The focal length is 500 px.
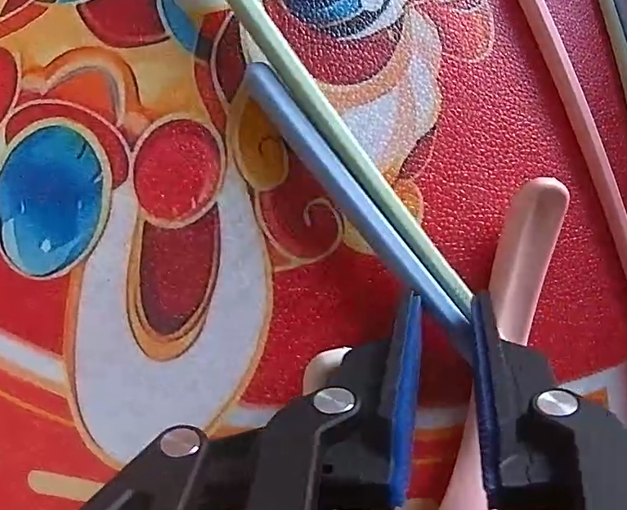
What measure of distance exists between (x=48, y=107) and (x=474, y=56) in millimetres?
128

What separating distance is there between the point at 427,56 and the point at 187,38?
0.233ft

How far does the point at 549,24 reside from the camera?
140 millimetres

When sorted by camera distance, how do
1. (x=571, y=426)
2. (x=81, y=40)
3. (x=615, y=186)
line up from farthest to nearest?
(x=615, y=186) > (x=81, y=40) > (x=571, y=426)

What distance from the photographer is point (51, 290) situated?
4.69 inches

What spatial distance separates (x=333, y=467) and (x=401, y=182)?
8.4 centimetres

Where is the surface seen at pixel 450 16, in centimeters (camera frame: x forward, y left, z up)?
(14.1, -4.1, 7.5)

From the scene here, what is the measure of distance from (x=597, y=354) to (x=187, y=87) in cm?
15.1

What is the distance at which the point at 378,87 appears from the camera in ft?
0.448

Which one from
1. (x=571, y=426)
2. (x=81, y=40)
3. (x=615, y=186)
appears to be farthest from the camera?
(x=615, y=186)

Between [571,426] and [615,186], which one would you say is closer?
[571,426]

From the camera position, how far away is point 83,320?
0.395ft

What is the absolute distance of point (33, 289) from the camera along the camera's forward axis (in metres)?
0.118

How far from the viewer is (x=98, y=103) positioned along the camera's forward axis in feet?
0.401

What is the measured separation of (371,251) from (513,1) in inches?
3.94

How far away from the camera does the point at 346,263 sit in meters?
0.134

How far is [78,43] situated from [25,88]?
19mm

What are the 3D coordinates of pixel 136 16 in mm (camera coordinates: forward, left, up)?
(124, 53, 62)

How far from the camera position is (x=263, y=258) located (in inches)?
5.10

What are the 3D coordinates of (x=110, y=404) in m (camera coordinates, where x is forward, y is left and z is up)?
(0.121, 0.054, -0.040)

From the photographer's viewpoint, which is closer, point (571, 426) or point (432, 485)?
point (571, 426)

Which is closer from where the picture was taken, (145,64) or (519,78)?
(145,64)

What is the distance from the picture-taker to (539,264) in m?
0.133
